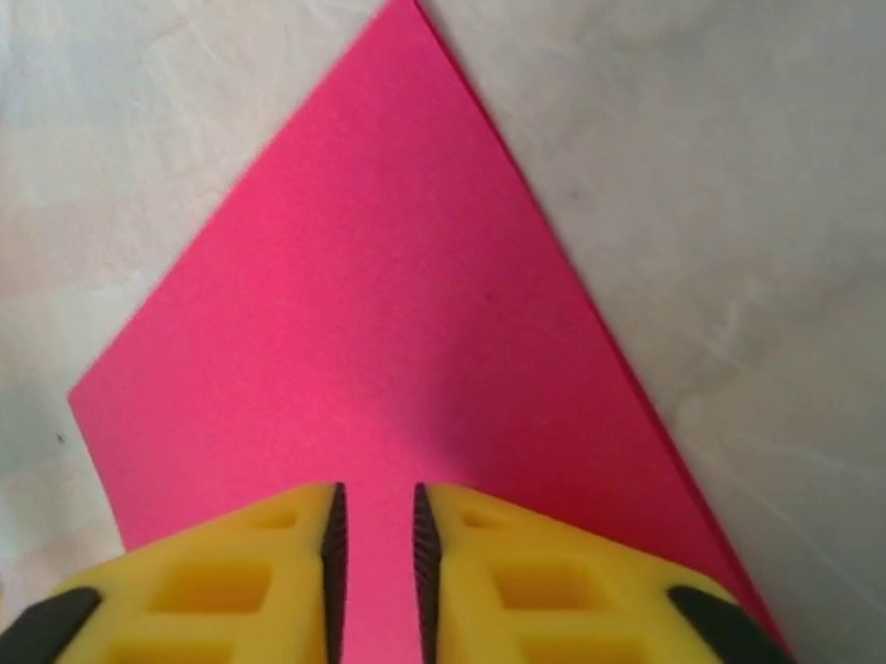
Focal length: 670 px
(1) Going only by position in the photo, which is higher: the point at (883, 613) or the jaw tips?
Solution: the jaw tips
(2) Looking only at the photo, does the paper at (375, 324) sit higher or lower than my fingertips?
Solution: higher
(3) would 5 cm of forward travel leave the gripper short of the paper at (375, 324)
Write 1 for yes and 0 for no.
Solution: 0
